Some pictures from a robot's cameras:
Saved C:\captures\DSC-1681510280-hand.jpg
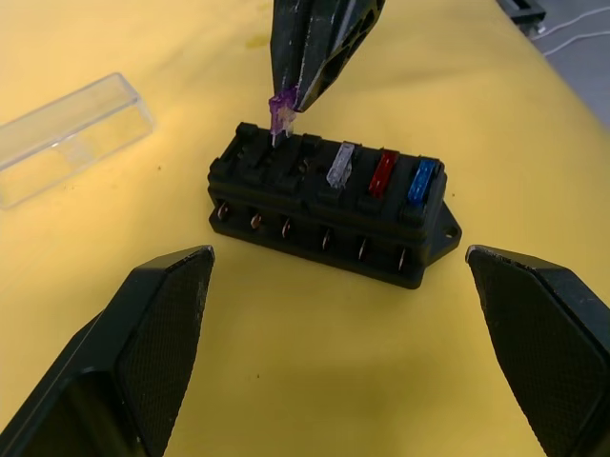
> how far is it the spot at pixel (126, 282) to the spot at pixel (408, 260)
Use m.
0.105
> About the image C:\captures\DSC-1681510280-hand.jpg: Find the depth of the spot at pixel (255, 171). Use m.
0.150
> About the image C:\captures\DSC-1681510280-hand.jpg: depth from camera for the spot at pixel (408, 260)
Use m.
0.146
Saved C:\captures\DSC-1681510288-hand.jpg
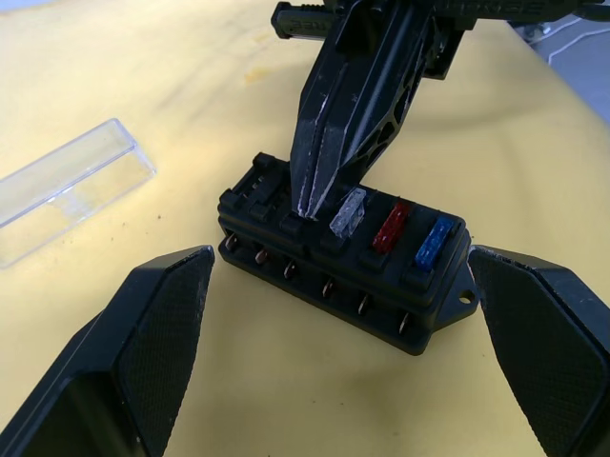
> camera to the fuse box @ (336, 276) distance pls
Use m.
0.130
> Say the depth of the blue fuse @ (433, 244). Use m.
0.119
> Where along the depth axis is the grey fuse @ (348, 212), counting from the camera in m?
0.126
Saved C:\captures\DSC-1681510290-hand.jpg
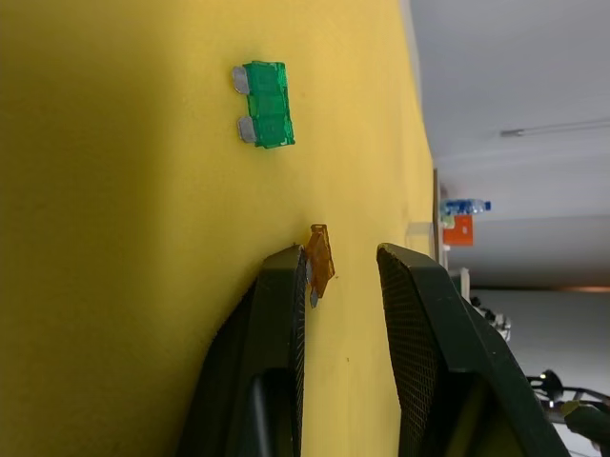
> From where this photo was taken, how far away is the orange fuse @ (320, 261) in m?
0.107
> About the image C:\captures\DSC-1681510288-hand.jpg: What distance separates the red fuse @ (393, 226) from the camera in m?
0.126
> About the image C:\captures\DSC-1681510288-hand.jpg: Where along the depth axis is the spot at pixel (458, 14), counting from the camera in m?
0.118
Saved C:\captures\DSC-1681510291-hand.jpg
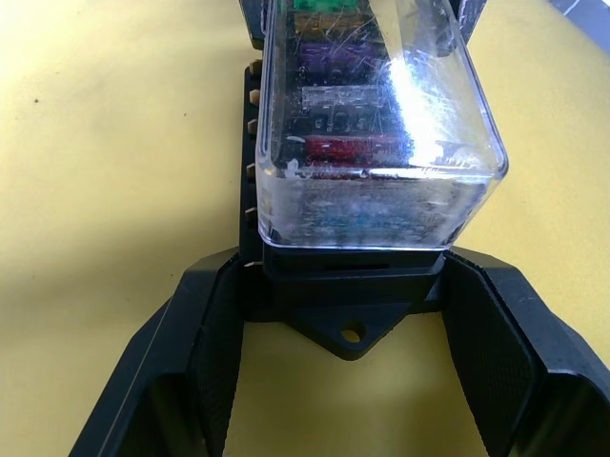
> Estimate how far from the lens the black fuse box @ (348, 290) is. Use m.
0.081
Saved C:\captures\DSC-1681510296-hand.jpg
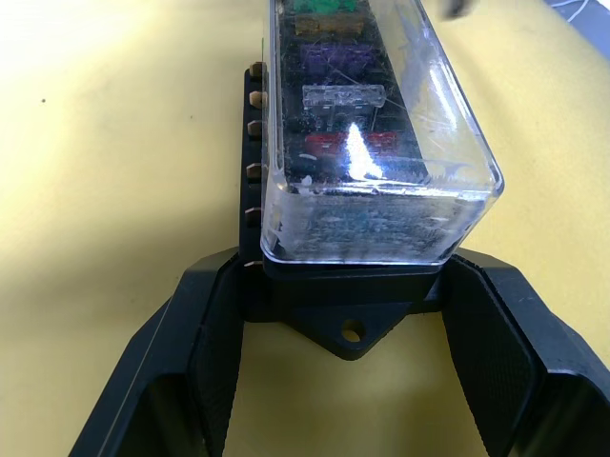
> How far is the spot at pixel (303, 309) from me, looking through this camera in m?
0.086
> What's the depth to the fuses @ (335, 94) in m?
0.081
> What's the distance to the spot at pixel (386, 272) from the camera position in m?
0.077
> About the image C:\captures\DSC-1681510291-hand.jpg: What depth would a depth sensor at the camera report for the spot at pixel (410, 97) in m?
0.070
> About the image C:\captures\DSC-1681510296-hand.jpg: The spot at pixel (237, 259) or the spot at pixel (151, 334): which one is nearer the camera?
spot at pixel (151, 334)
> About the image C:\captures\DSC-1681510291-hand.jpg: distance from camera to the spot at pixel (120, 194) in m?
0.116
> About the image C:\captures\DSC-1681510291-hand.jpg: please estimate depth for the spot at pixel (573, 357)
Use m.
0.058
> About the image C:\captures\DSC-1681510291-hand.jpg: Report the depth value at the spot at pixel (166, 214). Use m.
0.111
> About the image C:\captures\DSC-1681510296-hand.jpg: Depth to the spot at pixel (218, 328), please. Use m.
0.070
